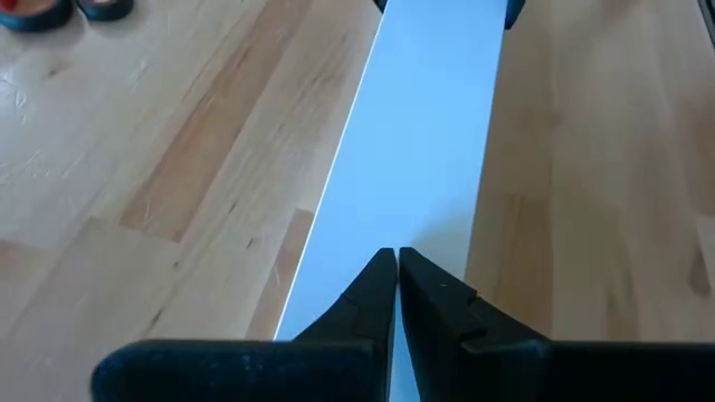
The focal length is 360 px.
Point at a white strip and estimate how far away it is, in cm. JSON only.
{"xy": [398, 202], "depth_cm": 11.6}
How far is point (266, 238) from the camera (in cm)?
17.0
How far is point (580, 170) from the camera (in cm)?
21.2
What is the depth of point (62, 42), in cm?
20.6
